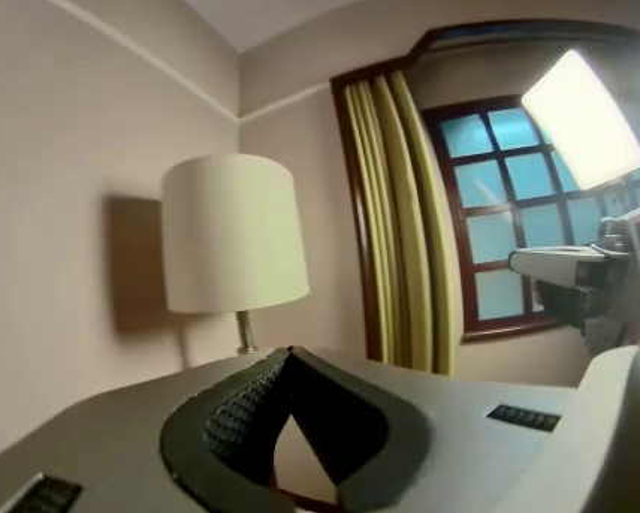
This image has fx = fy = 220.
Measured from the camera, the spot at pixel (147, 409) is 2.1 inches away.
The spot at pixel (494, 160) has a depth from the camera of 37.8 inches.
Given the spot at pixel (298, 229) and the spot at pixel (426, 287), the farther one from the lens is the spot at pixel (426, 287).
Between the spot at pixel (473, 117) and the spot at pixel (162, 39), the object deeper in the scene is the spot at pixel (473, 117).
